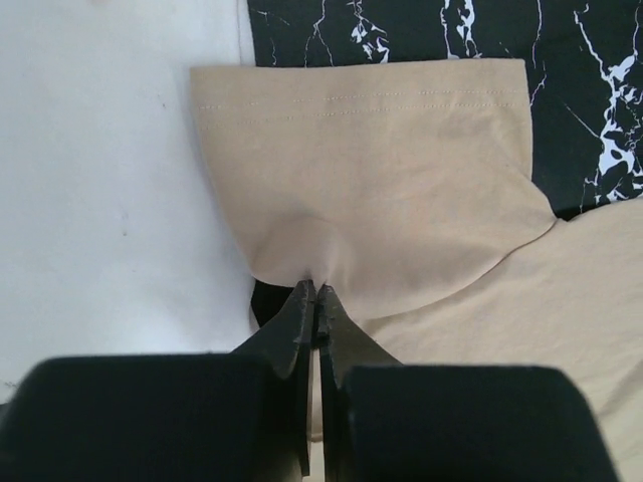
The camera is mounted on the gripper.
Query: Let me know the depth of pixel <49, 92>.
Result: About 145 mm
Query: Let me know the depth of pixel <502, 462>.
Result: About 29 mm
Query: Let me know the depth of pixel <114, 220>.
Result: About 155 mm
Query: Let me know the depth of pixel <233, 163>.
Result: About 169 mm
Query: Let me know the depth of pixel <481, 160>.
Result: About 213 mm
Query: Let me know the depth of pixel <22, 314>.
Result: About 152 mm
